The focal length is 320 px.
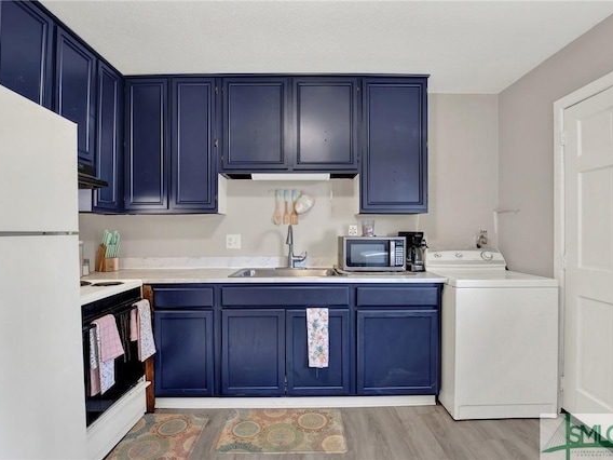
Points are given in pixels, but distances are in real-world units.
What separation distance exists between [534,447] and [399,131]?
2164 millimetres

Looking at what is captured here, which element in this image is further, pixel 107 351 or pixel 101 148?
pixel 101 148

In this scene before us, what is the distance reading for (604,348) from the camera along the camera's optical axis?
1.84 metres

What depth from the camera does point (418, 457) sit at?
5.74 feet

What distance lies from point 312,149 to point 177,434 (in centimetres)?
208

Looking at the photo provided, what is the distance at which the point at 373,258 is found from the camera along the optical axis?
2.48m

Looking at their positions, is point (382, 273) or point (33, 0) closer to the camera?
point (33, 0)

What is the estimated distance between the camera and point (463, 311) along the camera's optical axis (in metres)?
2.06

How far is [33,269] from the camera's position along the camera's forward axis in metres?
1.12

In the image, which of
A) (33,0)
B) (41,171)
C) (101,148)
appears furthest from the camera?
(101,148)

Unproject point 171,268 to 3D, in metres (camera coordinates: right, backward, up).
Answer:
(-1.15, -2.75, -0.33)

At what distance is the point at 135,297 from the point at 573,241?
2.81 meters

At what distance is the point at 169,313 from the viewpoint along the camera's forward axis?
219cm

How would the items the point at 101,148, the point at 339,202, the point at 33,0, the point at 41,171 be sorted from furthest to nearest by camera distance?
the point at 339,202 > the point at 101,148 > the point at 33,0 > the point at 41,171

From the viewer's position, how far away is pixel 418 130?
2.50 metres

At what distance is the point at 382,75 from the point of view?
2.46 m

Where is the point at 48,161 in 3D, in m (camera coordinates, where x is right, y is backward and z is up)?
(-0.96, -1.20, 0.25)

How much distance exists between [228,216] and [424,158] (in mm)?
1672

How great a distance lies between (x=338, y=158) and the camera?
2.48 metres

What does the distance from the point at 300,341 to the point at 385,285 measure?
0.70 meters

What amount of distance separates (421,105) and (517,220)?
3.91 feet

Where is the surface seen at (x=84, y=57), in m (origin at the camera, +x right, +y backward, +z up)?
(-1.39, -2.03, 1.08)
